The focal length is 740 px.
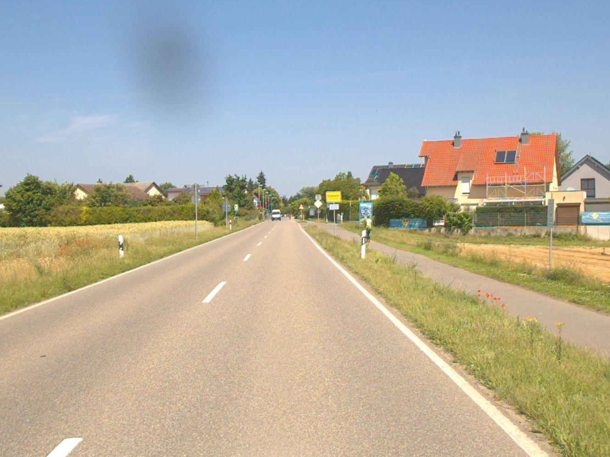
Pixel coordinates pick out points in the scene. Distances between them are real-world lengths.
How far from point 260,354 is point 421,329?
2.68 meters

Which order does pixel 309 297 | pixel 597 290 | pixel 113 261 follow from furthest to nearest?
pixel 113 261, pixel 597 290, pixel 309 297

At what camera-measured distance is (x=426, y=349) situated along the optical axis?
836cm

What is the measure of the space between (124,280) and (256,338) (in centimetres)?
979

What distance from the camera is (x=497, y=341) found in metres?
8.32

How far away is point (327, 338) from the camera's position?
924cm

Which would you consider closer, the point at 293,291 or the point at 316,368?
the point at 316,368

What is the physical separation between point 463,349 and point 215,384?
2806 millimetres

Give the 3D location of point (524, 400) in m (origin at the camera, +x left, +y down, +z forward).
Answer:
(-1.76, 1.32, 5.98)

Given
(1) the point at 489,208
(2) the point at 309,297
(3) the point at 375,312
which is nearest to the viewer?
(3) the point at 375,312

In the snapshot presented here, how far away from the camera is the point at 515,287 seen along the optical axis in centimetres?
1994

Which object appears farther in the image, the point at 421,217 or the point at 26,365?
the point at 421,217

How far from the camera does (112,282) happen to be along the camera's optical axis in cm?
1779

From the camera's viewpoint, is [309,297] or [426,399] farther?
[309,297]

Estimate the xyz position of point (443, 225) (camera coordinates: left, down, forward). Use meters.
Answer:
(-13.88, -0.29, 74.58)

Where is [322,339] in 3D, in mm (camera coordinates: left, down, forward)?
(-212, 1298, 9125)

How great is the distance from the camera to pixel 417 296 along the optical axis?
42.1 feet

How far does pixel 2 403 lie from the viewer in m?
6.28

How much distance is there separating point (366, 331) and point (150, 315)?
3.62 meters

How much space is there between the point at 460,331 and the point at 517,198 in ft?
234

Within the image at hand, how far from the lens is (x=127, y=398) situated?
612cm

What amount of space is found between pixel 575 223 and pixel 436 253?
3999 cm

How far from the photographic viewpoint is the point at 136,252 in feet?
93.9
